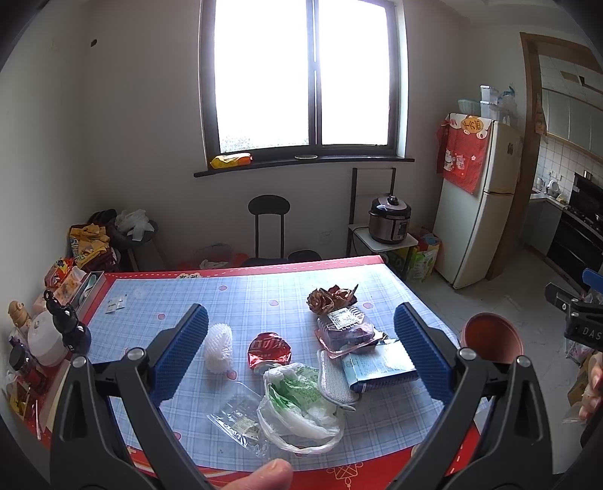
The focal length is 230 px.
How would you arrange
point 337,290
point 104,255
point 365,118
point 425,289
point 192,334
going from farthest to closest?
point 425,289
point 365,118
point 104,255
point 337,290
point 192,334

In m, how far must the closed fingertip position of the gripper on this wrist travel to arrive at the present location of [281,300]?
0.568

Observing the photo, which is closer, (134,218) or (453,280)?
(134,218)

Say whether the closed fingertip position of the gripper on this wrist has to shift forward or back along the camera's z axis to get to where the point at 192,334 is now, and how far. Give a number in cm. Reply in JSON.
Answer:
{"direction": "back", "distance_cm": 3.7}

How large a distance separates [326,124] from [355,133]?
0.841 ft

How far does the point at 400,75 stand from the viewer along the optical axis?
135.9 centimetres

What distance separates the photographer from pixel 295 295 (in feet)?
2.274

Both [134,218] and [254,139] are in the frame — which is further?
[254,139]

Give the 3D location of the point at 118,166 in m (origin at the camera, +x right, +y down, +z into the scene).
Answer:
(-1.191, -0.490, 1.099)

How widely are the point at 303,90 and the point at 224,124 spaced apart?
58.4cm

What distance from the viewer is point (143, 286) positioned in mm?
712

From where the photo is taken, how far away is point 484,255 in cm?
151.6

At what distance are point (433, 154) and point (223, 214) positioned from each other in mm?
1723

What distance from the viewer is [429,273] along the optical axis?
71.38 inches

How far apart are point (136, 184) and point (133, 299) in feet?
3.052

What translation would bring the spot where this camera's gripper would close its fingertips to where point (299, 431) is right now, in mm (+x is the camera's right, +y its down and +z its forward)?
(-5, 291, 169)

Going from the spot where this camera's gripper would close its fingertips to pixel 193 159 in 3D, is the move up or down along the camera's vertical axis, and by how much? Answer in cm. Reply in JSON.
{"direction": "up", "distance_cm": 54.1}

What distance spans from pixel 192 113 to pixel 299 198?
36.07 inches

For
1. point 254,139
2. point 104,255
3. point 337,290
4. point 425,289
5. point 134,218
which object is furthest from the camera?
point 425,289

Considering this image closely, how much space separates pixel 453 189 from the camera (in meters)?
1.524

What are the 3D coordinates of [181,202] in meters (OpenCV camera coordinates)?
(-0.782, -0.253, 1.357)

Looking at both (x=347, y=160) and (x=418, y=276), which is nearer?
(x=347, y=160)

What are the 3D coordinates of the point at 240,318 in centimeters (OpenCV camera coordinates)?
(-17.3, 21.5, 61.4)

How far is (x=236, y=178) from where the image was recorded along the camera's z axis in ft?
4.553

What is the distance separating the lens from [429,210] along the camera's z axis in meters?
1.913

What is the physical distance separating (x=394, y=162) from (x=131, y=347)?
6.194 ft

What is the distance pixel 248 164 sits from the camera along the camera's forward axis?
1.357 m
